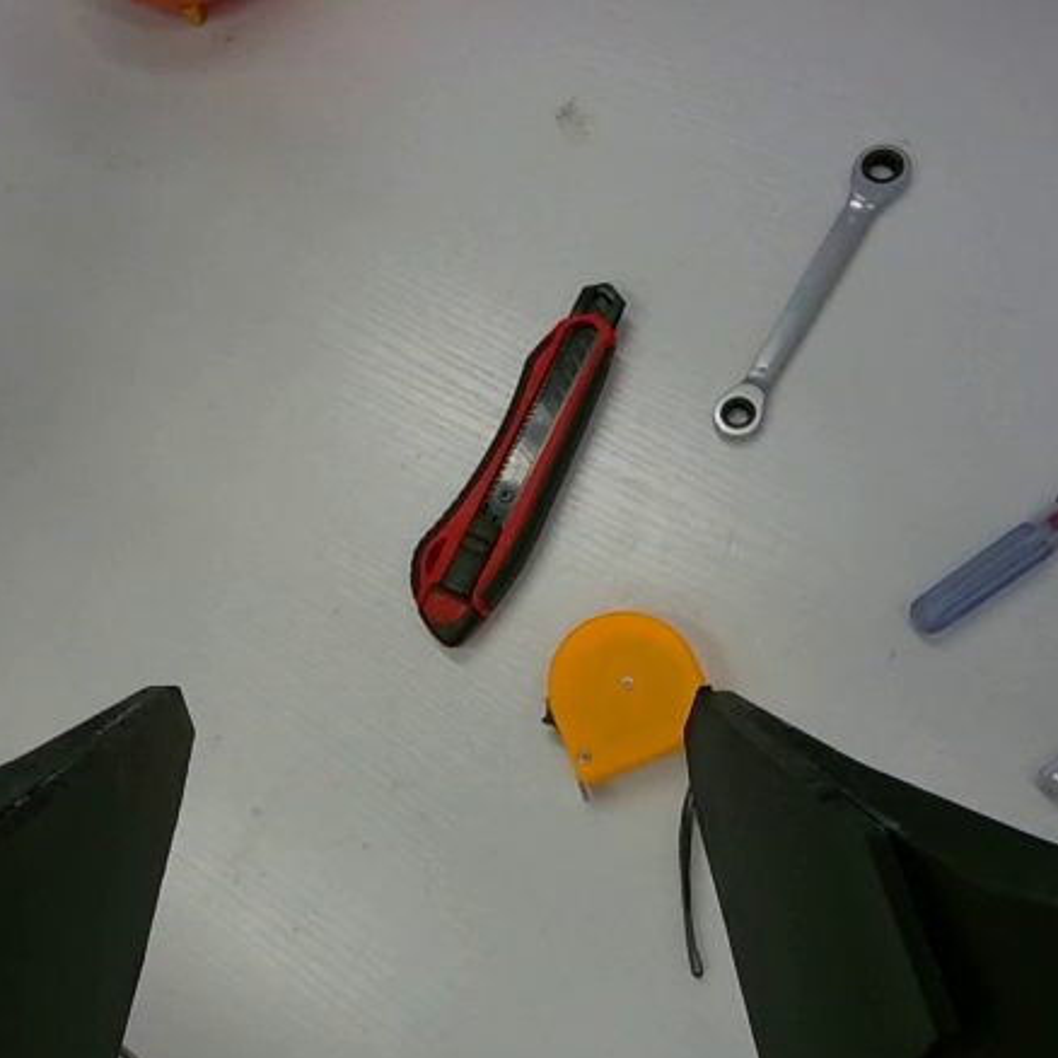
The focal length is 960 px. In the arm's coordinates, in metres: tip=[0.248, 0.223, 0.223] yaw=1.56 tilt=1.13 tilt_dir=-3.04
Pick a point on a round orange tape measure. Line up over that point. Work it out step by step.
Round orange tape measure: at (624, 696)
Where the gripper would land: (577, 776)
Gap right in the image ≈ 0.019 m
Gap up in the image ≈ 0.027 m
Image right, in the arm's axes = (cos(yaw), sin(yaw)) = (cos(1.56), sin(1.56)) = (0.011, 1.000)
Image up, in the arm's axes = (-sin(yaw), cos(yaw)) = (-1.000, 0.011)
Move = gap right * image right + gap up * image up = 0.019 * (0.011, 1.000) + 0.027 * (-1.000, 0.011) = (-0.027, 0.019) m
Goal = tip + move = (0.248, 0.223) + (-0.027, 0.019) = (0.221, 0.242) m
Distance to move = sqrt((-0.027)^2 + 0.019^2) = 0.033 m
Lined up to begin with (within 0.02 m)? 0.033 >= 0.02, so no
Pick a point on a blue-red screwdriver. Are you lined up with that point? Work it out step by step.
Blue-red screwdriver: at (1020, 561)
Where the gripper would land: (577, 776)
Gap right in the image ≈ 0.157 m
Gap up in the image ≈ 0.071 m
Image right, in the arm's axes = (cos(yaw), sin(yaw)) = (cos(1.56), sin(1.56)) = (0.011, 1.000)
Image up, in the arm's axes = (-sin(yaw), cos(yaw)) = (-1.000, 0.011)
Move = gap right * image right + gap up * image up = 0.157 * (0.011, 1.000) + 0.071 * (-1.000, 0.011) = (-0.069, 0.158) m
Goal = tip + move = (0.248, 0.223) + (-0.069, 0.158) = (0.179, 0.381) m
Distance to move = sqrt((-0.069)^2 + 0.158^2) = 0.172 m
Lined up (within 0.02 m)? 0.172 >= 0.02, so no
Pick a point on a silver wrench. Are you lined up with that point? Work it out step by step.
Silver wrench: at (815, 286)
Where the gripper would land: (577, 776)
Gap right in the image ≈ 0.102 m
Gap up in the image ≈ 0.190 m
Image right, in the arm's axes = (cos(yaw), sin(yaw)) = (cos(1.56), sin(1.56)) = (0.011, 1.000)
Image up, in the arm's axes = (-sin(yaw), cos(yaw)) = (-1.000, 0.011)
Move = gap right * image right + gap up * image up = 0.102 * (0.011, 1.000) + 0.190 * (-1.000, 0.011) = (-0.189, 0.104) m
Goal = tip + move = (0.248, 0.223) + (-0.189, 0.104) = (0.059, 0.327) m
Distance to move = sqrt((-0.189)^2 + 0.104^2) = 0.216 m
Lined up (within 0.02 m)? 0.216 >= 0.02, so no
